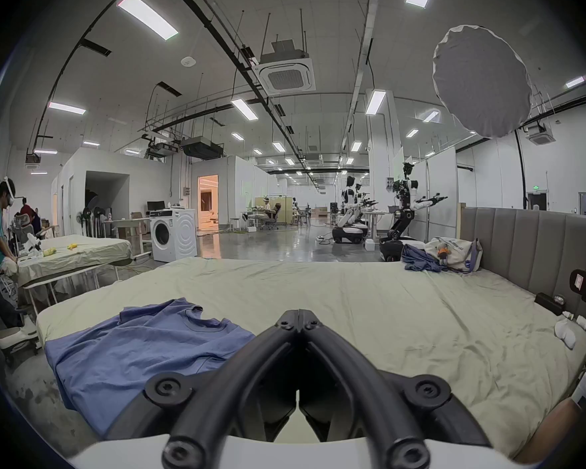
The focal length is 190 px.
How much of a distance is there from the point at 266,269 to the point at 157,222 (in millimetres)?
2520

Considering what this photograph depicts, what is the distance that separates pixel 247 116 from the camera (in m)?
4.417

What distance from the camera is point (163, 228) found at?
2546 millimetres

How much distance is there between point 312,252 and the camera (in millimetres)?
3666

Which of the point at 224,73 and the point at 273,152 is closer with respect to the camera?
the point at 224,73

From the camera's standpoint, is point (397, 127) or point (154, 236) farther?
point (397, 127)

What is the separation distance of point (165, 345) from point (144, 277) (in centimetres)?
67.4

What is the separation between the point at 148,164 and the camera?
18.638ft

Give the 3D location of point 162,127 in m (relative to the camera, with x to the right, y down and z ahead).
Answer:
(-4.290, -3.460, 4.566)

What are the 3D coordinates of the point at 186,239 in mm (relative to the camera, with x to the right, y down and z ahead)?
(-1739, 85, 2798)

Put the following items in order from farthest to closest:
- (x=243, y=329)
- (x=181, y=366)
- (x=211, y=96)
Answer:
(x=211, y=96)
(x=243, y=329)
(x=181, y=366)

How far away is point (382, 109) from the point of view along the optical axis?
5.259 m

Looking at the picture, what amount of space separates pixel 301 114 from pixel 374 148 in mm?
3266

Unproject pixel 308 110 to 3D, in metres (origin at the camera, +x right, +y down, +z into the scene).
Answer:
(0.576, -4.919, 6.462)

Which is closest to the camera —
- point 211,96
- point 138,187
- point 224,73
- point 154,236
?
point 154,236

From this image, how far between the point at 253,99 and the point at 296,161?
4.206m

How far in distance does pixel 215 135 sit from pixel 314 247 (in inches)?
250.45

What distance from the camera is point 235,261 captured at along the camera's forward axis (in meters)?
1.160

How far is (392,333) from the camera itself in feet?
1.350

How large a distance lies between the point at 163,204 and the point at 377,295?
26.178ft

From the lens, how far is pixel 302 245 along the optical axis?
429.3cm

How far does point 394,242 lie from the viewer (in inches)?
96.25

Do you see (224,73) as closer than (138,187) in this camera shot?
Yes
